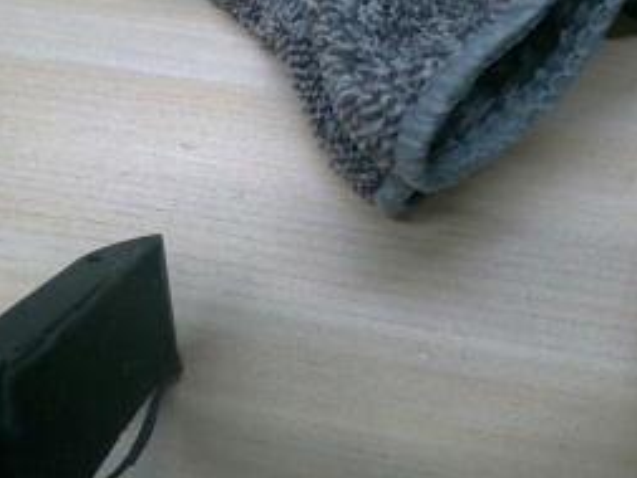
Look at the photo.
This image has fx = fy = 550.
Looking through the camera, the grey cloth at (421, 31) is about 0.09 metres away.
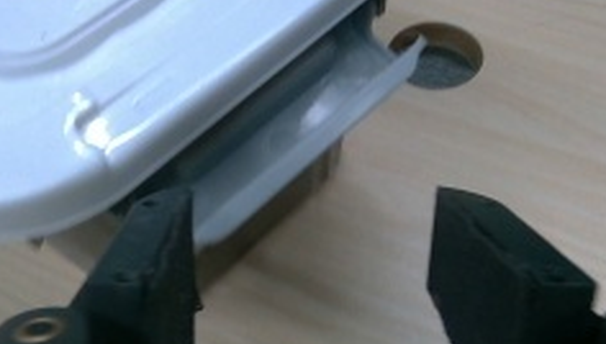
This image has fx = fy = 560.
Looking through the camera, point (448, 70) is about 0.30 metres away.
